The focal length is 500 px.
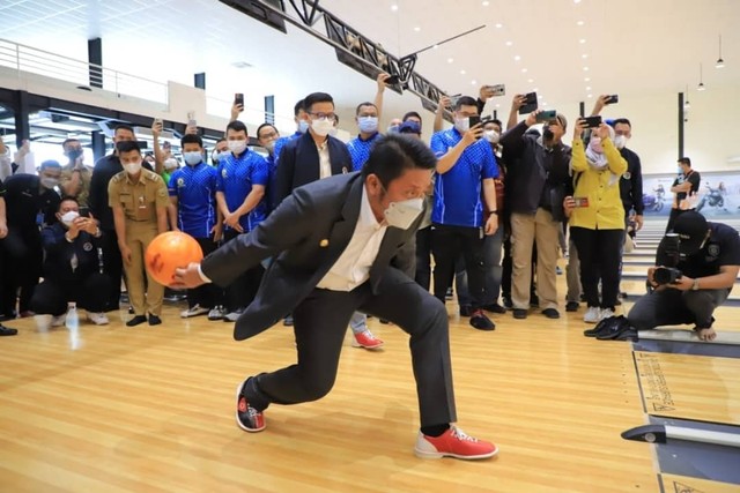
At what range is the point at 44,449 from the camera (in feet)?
6.22

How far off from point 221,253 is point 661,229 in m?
16.5

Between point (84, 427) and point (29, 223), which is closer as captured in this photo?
point (84, 427)

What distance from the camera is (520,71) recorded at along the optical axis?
1316cm

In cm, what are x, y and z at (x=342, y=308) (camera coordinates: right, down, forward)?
(-10, 22, 180)

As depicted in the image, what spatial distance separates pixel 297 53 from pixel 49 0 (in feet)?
16.4

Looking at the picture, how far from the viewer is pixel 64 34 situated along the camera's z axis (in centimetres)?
1045

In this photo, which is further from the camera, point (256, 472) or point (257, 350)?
point (257, 350)

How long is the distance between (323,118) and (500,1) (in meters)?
7.07

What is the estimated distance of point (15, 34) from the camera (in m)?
10.4

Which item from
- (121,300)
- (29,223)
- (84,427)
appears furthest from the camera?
(121,300)

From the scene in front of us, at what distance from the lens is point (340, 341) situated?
183 cm

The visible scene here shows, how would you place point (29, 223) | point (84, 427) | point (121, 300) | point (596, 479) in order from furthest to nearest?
point (121, 300), point (29, 223), point (84, 427), point (596, 479)

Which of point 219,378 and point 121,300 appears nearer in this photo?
point 219,378

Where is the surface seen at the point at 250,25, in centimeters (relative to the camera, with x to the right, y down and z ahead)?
(-240, -443, 1009)

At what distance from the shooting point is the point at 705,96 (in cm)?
1570

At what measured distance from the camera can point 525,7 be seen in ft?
29.5

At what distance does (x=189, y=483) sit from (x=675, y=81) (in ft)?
54.6

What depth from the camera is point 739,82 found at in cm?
1499

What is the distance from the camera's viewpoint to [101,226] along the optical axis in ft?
14.4

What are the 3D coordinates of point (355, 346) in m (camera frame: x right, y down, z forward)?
(-0.09, 0.64, 3.20)

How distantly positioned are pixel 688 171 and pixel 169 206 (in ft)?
28.0

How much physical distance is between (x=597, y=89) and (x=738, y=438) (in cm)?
1530
